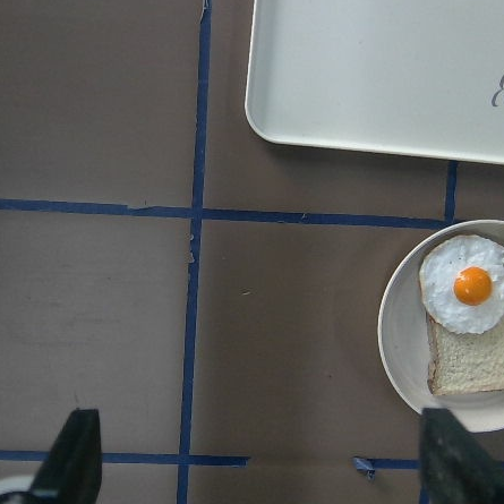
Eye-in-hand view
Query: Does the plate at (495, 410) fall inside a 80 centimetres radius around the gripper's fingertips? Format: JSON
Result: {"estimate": true}
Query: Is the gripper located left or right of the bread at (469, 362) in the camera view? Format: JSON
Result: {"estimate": "left"}
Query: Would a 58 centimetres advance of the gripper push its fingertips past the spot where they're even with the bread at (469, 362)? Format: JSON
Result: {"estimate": true}
